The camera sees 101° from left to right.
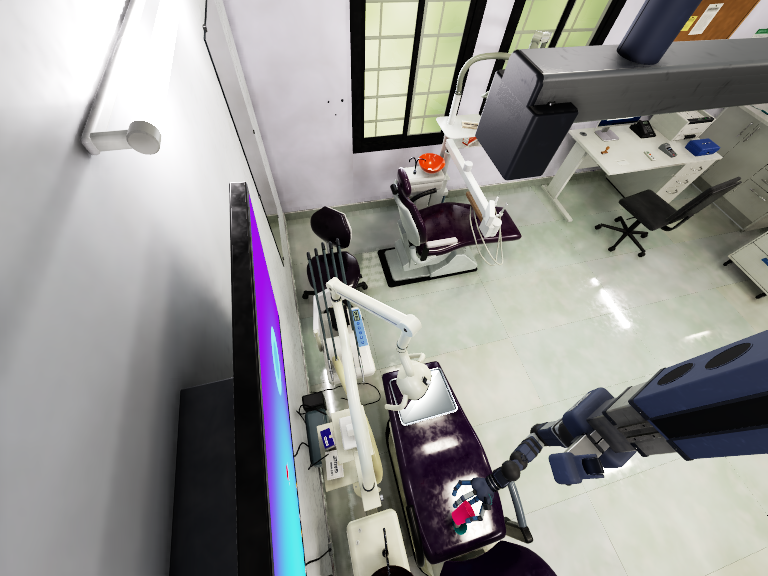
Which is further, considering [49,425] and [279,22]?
[279,22]

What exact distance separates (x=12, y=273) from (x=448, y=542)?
6.695ft

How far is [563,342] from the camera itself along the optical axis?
9.318ft

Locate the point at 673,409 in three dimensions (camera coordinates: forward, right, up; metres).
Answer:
(0.675, 0.617, -0.259)

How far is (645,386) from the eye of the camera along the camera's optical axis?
0.773 metres

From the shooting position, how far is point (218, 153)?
1.048 metres

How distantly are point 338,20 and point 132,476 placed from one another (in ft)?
8.515

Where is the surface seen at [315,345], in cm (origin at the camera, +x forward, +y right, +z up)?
(267.4, -57.8, -48.5)

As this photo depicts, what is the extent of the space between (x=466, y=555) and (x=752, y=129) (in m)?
5.134

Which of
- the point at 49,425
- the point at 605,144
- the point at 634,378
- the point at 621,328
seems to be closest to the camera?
the point at 49,425

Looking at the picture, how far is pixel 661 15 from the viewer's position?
0.715ft

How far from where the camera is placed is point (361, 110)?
103.67 inches

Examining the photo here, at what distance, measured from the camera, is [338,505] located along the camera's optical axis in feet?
6.900

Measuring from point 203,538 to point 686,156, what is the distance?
464.7 cm

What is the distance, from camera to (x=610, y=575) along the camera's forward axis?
2005 millimetres

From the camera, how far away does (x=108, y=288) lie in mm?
381

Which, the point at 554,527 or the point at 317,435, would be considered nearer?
the point at 317,435

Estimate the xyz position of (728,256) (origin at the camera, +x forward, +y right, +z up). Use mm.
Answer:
(3356, 3647, 333)

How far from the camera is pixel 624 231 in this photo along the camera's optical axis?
3.476 meters

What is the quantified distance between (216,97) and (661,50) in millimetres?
1369

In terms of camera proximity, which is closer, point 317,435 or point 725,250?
point 317,435

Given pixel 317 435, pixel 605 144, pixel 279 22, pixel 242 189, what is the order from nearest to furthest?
pixel 242 189, pixel 317 435, pixel 279 22, pixel 605 144

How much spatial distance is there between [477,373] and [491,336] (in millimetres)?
381
